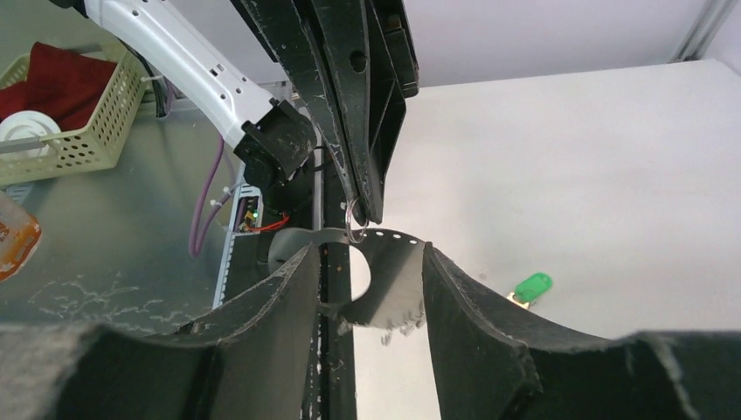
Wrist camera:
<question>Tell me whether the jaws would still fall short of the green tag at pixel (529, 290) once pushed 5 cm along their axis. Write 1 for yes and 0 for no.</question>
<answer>1</answer>
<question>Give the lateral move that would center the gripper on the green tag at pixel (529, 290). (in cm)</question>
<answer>18.0 cm to the right, approximately.</answer>
